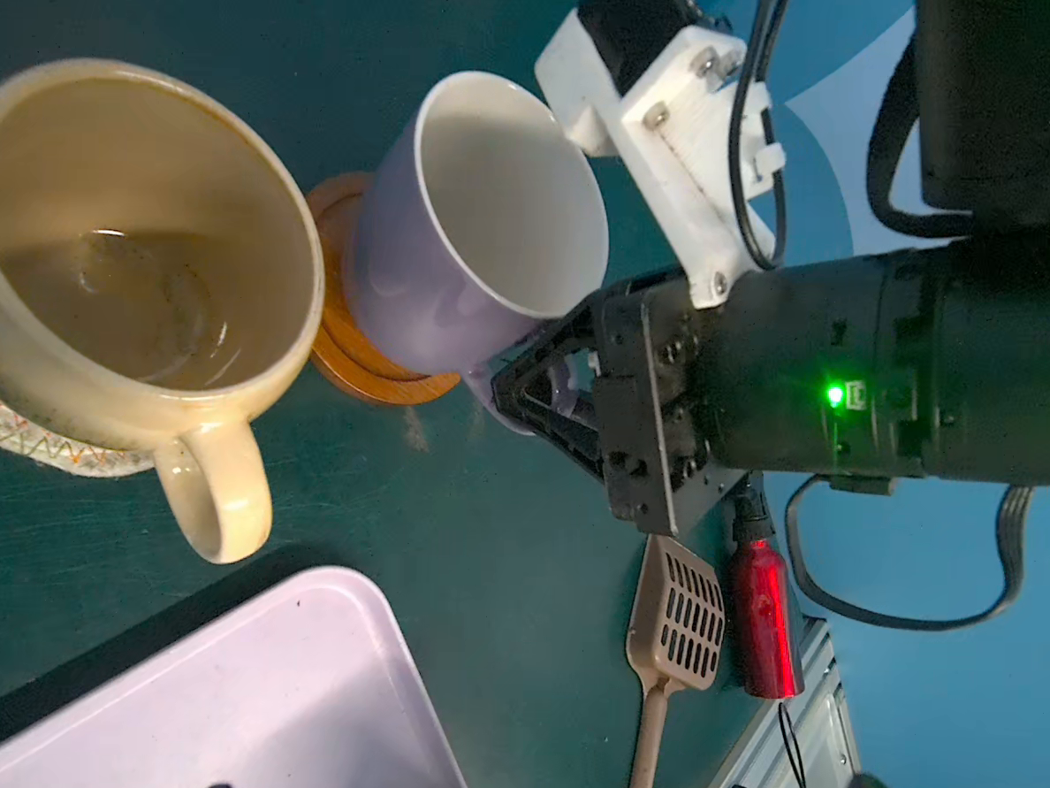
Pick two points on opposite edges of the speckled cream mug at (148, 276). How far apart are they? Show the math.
Real size ≈ 9.9 cm
Edge pixels: (36, 422), (257, 135)
Apparent size = sqrt((257 - 36)^2 + (422 - 135)^2) = 362 px
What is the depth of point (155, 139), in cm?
18.2
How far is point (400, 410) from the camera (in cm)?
31.0
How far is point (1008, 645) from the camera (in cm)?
51.8
